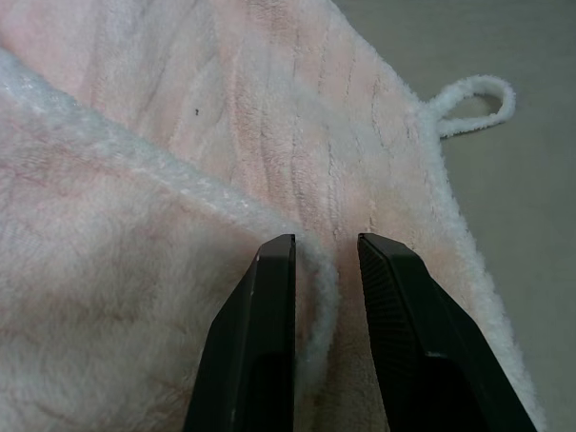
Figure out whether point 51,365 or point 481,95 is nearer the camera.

Point 51,365, by the look of it.

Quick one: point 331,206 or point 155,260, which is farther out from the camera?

Point 331,206 is the farther one.

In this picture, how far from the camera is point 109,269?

Somewhere near 0.08 meters.

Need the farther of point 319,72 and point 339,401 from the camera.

Farther: point 319,72

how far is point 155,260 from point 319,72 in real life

It's about 0.10 meters.

